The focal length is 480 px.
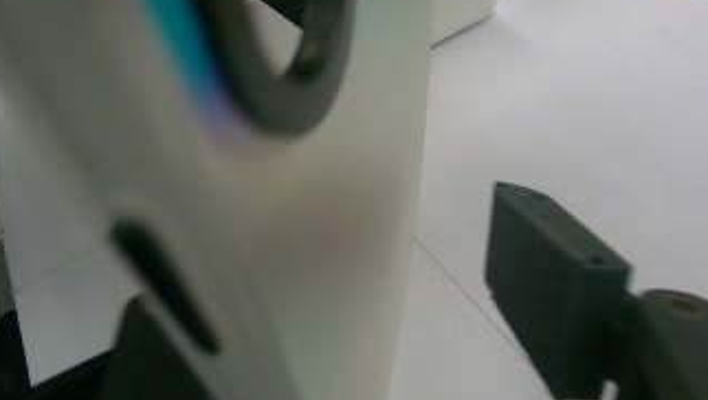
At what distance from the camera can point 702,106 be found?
0.944ft

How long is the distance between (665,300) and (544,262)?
17 mm

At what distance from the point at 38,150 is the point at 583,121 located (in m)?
0.365

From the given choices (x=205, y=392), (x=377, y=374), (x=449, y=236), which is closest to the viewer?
(x=205, y=392)

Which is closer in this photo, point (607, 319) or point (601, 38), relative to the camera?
point (607, 319)

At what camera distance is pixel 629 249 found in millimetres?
238

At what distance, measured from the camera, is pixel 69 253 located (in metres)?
0.276

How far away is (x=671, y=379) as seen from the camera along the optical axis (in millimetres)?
56

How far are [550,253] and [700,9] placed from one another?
0.370 meters

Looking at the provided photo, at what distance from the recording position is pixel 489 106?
30.8cm

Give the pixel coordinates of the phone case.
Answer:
(322,264)

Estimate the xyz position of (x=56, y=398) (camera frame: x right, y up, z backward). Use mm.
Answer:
(-39, -26, -62)

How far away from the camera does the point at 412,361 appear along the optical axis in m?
0.218

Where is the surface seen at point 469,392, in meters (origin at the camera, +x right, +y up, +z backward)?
(0.050, -0.083, -0.207)

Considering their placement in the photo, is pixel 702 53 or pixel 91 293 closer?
pixel 91 293

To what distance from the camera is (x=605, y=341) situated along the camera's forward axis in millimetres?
73

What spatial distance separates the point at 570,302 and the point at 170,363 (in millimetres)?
58

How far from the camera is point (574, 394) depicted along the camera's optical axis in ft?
0.249
